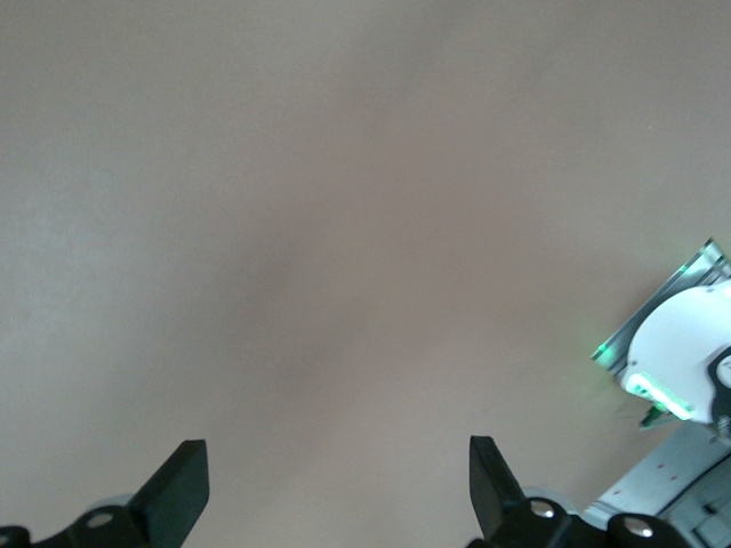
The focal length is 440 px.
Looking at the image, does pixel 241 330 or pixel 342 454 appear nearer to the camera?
pixel 241 330

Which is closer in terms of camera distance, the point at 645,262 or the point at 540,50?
the point at 540,50

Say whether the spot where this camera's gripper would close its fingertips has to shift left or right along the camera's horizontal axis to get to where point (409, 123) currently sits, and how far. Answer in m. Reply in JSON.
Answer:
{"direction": "right", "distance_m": 0.044}

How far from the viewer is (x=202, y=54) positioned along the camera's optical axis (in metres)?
0.312

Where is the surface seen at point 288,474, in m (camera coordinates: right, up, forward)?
(-0.093, -0.226, 0.510)

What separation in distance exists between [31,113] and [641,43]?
488 mm

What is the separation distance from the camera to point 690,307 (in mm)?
518

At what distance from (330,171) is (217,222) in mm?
103

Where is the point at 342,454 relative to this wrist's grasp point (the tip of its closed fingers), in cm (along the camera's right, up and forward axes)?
(-2.1, -14.4, 35.4)

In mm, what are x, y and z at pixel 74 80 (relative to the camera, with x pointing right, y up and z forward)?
(-202, 136, 301)

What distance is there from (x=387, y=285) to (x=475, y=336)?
0.127m

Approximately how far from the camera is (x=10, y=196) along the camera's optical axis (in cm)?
32.3

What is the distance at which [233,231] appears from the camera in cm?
37.3

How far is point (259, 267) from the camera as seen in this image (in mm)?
393

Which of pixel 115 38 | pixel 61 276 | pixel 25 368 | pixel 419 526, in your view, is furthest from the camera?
pixel 419 526

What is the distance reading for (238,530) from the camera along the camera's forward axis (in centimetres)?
53.0

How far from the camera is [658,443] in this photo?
2.211 feet

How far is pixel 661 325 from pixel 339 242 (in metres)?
0.403

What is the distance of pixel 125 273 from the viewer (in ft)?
1.204

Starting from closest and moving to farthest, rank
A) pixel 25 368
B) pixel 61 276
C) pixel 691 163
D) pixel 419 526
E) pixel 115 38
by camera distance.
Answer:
1. pixel 115 38
2. pixel 61 276
3. pixel 25 368
4. pixel 691 163
5. pixel 419 526

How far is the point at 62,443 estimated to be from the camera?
0.421 meters

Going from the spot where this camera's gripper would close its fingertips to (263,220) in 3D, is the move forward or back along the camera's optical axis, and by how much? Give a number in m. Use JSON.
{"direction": "forward", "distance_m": 0.211}

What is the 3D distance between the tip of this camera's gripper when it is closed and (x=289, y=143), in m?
0.259

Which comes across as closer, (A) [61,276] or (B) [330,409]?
(A) [61,276]

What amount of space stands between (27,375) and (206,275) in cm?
18.0

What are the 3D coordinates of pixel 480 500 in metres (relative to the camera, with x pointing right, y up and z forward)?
(0.034, -0.068, 0.134)

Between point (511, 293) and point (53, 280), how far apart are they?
1.396 ft
